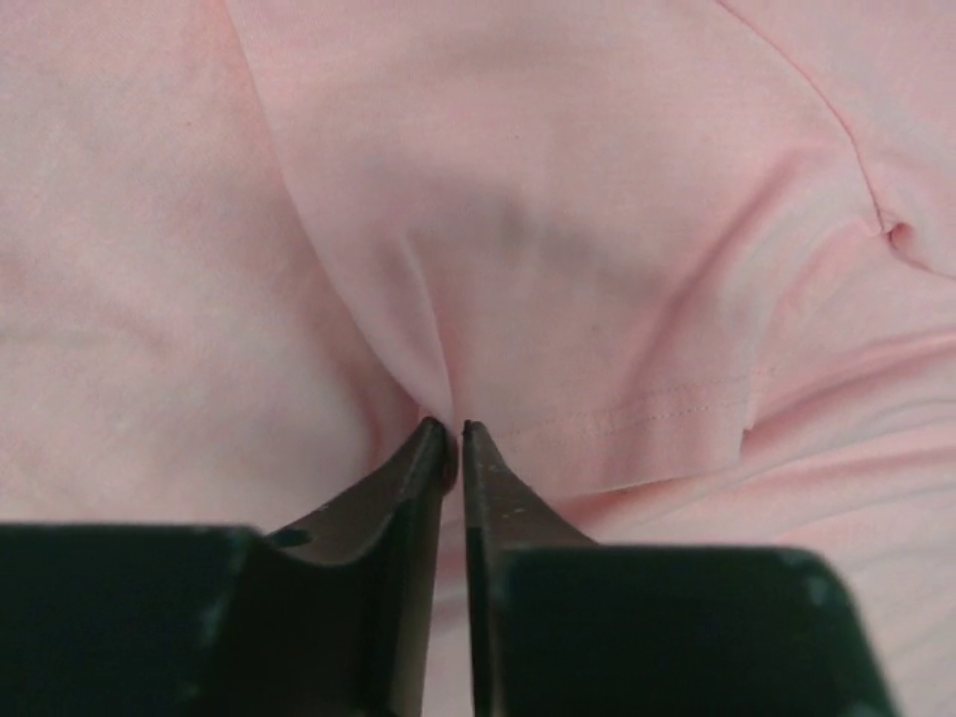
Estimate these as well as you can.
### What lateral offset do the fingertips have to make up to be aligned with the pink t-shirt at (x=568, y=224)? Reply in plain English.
From here, 3.0 centimeters to the right.

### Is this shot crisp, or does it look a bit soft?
A bit soft

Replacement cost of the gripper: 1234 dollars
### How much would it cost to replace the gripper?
1234 dollars

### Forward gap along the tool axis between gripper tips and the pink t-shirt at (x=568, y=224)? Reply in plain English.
4.6 centimeters forward.

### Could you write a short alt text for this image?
Dark gripper jaws pinching a fold of pale pink fabric.

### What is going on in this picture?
A close-up shows two dark gripper fingers holding a fold of a light pink garment with visible seams and stitched hems.

